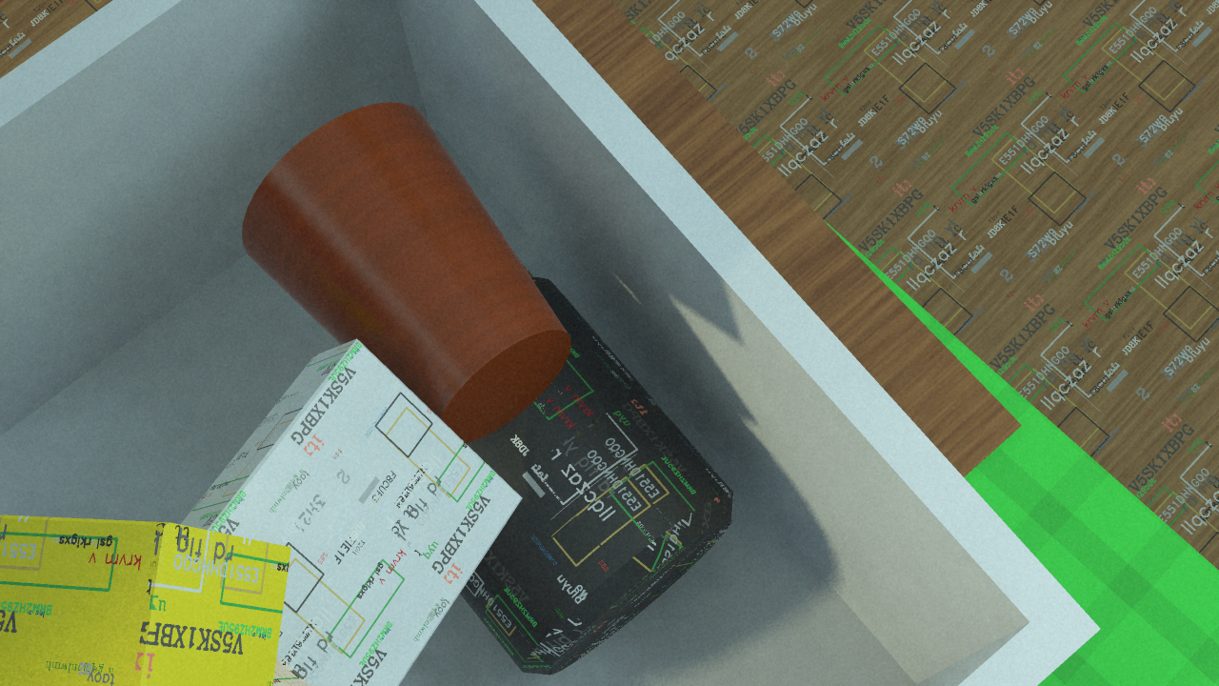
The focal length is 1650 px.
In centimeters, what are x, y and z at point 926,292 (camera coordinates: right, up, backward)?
(29.0, 4.7, -151.2)

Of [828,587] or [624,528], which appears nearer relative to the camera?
[624,528]

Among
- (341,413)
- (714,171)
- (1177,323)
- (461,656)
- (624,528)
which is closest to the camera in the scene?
(341,413)

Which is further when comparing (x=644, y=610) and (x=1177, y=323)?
(x=1177, y=323)

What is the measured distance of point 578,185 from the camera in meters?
0.500

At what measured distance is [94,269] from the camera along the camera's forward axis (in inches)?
21.53

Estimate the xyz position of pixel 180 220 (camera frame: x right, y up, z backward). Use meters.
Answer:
(-0.146, 0.042, -0.561)

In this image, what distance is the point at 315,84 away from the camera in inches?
21.65

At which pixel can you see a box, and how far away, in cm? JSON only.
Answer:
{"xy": [359, 518], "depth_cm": 43.5}

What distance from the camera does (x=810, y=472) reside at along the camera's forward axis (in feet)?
1.621

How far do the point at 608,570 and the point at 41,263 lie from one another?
204 mm

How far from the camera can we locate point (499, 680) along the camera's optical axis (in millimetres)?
570

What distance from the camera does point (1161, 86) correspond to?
157.0 centimetres

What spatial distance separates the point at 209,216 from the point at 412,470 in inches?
6.72

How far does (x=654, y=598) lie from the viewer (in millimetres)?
566

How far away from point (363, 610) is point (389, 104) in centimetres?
14.9

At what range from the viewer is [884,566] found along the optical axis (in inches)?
19.50

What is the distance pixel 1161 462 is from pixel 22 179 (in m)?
1.197
